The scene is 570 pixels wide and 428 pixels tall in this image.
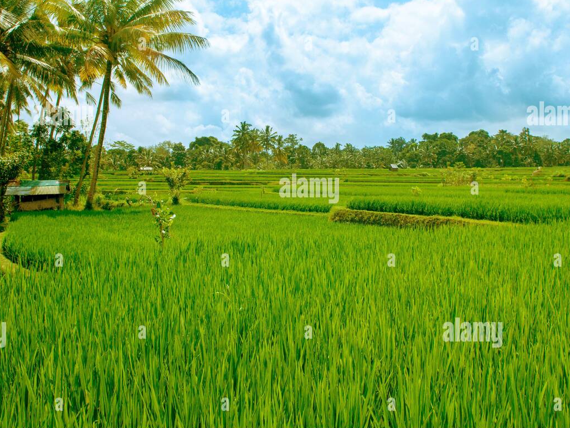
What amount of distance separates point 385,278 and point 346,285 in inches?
16.0

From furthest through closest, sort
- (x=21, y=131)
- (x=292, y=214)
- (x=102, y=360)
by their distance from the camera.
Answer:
(x=21, y=131) → (x=292, y=214) → (x=102, y=360)

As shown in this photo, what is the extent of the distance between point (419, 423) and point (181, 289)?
78.5 inches

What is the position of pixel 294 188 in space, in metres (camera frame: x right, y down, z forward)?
(0.65, -1.65, 24.97)

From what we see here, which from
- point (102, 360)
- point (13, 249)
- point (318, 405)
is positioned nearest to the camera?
point (318, 405)

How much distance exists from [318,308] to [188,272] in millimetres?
1515

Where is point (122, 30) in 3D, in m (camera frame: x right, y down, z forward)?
(-4.92, -5.58, 11.92)

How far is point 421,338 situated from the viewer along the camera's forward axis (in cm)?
173

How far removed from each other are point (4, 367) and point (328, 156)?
58323 mm

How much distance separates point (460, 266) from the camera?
3427 mm

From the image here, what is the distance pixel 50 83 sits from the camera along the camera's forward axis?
13.6 metres

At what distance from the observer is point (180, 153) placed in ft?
201

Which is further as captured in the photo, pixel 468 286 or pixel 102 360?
pixel 468 286

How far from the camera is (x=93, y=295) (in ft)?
9.09

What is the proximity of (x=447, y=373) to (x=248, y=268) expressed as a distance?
2.22m

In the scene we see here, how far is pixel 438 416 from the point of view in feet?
3.92

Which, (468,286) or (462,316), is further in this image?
(468,286)

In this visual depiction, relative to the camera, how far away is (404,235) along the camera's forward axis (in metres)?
5.87

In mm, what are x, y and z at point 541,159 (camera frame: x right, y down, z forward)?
(33583, -7152, 47825)

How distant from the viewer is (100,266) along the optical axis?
147 inches

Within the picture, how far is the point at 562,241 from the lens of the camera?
452 centimetres

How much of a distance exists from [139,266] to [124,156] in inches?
1983

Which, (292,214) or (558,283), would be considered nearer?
(558,283)
